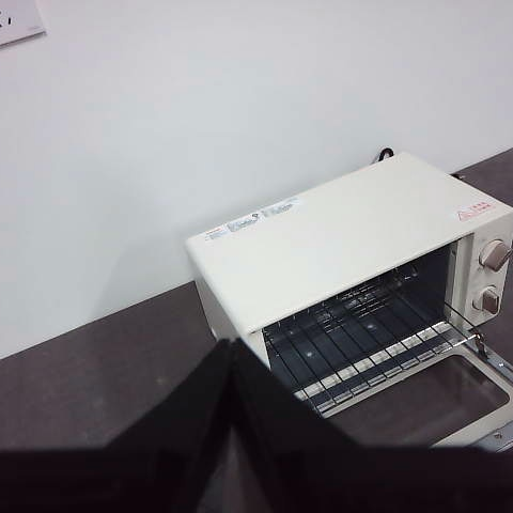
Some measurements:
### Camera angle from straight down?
53 degrees

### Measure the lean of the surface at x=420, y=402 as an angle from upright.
90 degrees

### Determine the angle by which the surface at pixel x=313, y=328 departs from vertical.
88 degrees

